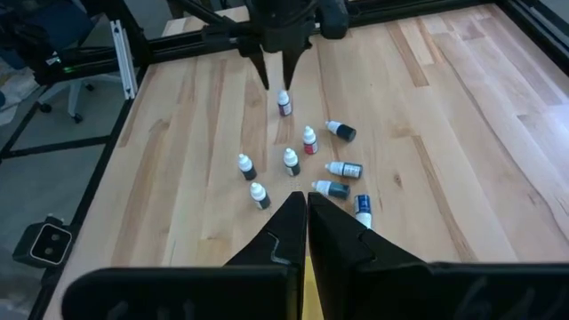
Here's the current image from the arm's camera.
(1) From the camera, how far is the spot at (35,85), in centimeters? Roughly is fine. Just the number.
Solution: 241
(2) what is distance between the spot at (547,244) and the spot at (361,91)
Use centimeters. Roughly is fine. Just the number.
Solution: 31
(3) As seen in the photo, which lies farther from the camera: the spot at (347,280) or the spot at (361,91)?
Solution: spot at (361,91)
